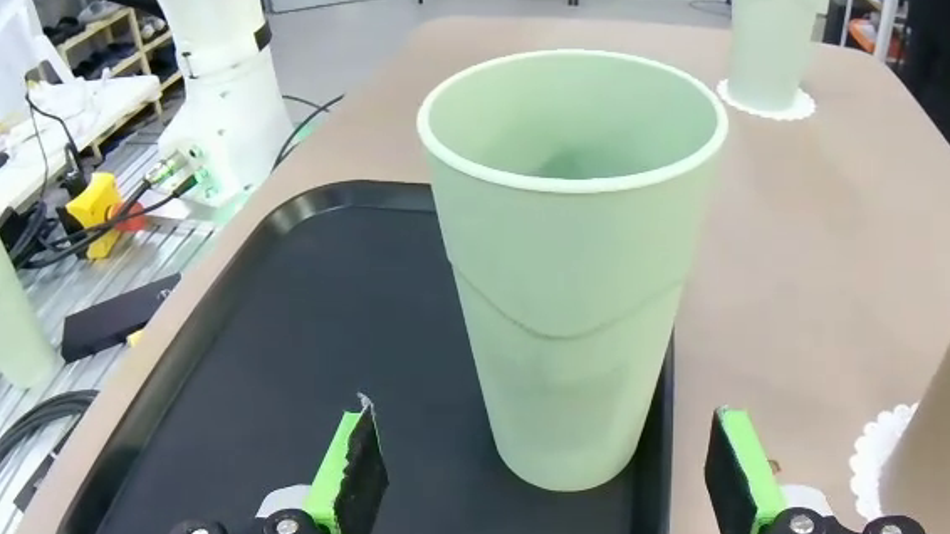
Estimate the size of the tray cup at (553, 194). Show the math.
Actual span ≈ 14.2 cm
Endpoints: (492, 425), (591, 53)
Apparent span = sqrt((591 - 492)^2 + (425 - 53)^2) = 385 px
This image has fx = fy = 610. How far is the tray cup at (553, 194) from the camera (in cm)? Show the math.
Distance = focal length * actual span / apparent span = 610 * 14.2 / 385 = 22.5 cm
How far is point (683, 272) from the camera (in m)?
0.173
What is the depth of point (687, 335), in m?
0.313
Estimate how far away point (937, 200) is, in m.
0.407
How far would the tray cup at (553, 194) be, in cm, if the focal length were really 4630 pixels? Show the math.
Distance = focal length * actual span / apparent span = 4630 * 14.2 / 385 = 170.8 cm
